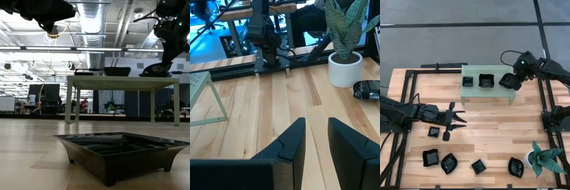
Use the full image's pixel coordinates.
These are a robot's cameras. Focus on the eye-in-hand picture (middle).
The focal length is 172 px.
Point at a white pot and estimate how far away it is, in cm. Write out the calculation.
Pixel: (345, 69)
Edges: (328, 69), (361, 69)
Size in pixels = 361 - 328 = 33 px
Physical size ≈ 9.2 cm
Depth = focal length * physical size / size in pixels = 172 * 9.2 / 33 = 48.0 cm
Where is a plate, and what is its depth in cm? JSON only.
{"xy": [370, 89], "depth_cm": 42.8}
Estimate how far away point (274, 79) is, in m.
0.573
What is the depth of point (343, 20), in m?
0.390
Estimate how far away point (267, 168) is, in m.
0.035
